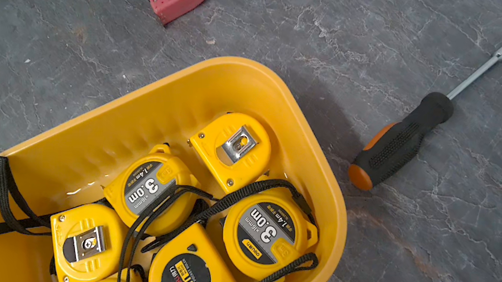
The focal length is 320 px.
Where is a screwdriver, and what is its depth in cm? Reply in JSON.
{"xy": [395, 145], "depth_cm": 23.4}
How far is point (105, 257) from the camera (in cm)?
23.3
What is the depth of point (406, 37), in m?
0.293
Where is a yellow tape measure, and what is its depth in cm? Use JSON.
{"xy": [88, 229], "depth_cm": 24.0}
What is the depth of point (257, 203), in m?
0.226
